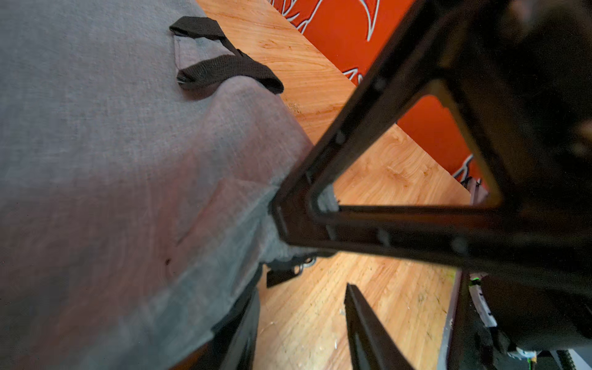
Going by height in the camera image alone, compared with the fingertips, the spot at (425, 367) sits lower.
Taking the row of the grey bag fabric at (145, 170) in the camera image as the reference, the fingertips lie below it.
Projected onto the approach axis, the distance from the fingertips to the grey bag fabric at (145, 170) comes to 4cm.
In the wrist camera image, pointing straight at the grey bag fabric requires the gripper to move up.
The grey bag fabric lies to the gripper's left.
